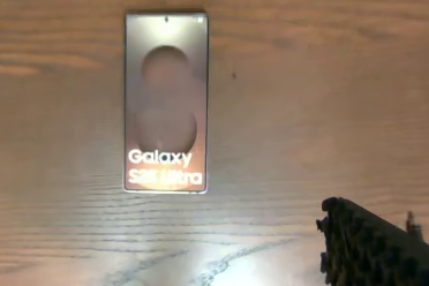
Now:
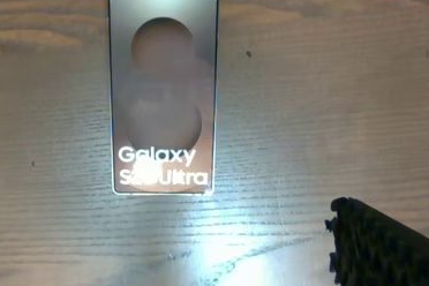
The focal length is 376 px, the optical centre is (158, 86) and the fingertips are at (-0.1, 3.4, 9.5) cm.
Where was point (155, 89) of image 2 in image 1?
[160, 101]
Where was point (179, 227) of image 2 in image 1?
[178, 226]
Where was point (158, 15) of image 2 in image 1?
[162, 44]
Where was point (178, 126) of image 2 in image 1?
[177, 133]
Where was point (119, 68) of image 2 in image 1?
[131, 85]
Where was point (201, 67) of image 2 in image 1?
[195, 84]
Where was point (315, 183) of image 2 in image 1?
[293, 188]
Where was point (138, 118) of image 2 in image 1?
[146, 125]
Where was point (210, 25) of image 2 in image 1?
[202, 52]
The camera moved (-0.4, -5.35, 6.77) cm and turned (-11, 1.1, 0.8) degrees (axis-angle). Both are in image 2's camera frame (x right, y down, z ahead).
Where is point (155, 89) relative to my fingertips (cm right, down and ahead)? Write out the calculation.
Same point in image 1: (160, 101)
Lens distortion: small
Corrected for the turn = (160, 101) rotated by (11, -1.1, -0.8) degrees = (152, 28)
Disparity in y = 28 - 89 = -61 px
Pixels from centre = 28 - 86 = -58 px
Depth = (focal length * move down - pixels from centre * move ahead) / disparity = (376 * (-5.35) - (-58) * 6.77) / (-61) = (-2011.6 - (-392.66)) / (-61) = -1618.94 / (-61) = 26.5 cm
Right of the camera = (x - centre x) * depth / focal length = (155 - 158) * 26.5 / 376 = -0.2 cm
Down from the camera = (y - centre y) * depth / focal length = (89 - 86) * 26.5 / 376 = 0.2 cm
Offset = (right, down, depth) - fingertips = (-0.2, 0.2, 26.5) - (-0.1, 3.4, 9.5) = (-0.1, -3.2, 17.0) cm
Would closing now pinch that exact spot? no
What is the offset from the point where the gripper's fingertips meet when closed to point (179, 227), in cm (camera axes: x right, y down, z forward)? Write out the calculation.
Same point in image 1: (178, 226)
Lens distortion: small
Corrected for the turn = (178, 226) rotated by (11, -1.1, -0.8) degrees = (171, 148)
Disparity in y = 148 - 227 = -79 px
Pixels from centre = 148 - 86 = 62 px
Depth = (focal length * move down - pixels from centre * move ahead) / disparity = (376 * (-5.35) - 62 * 6.77) / (-79) = (-2011.6 - 419.74) / (-79) = -2431.34 / (-79) = 30.8 cm
Right of the camera = (x - centre x) * depth / focal length = (179 - 158) * 30.8 / 376 = 1.7 cm
Down from the camera = (y - centre y) * depth / focal length = (227 - 86) * 30.8 / 376 = 11.6 cm
Offset = (right, down, depth) - fingertips = (1.7, 11.6, 30.8) - (-0.1, 3.4, 9.5) = (1.8, 8.2, 21.3) cm
Would closing now pinch that exact spot? no
